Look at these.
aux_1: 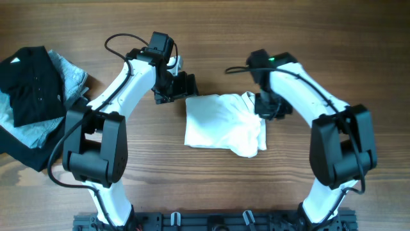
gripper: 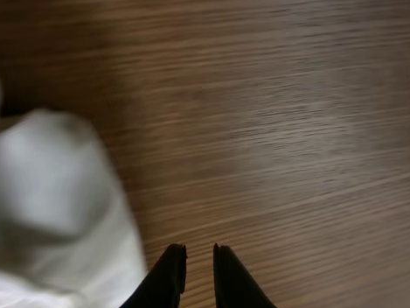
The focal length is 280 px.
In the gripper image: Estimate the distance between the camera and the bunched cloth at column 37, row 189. ~116 millimeters
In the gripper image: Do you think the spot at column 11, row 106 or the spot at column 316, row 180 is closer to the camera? the spot at column 11, row 106
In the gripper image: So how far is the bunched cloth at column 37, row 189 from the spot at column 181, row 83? ~74 millimeters
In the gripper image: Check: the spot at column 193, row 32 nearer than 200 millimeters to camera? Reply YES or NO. YES
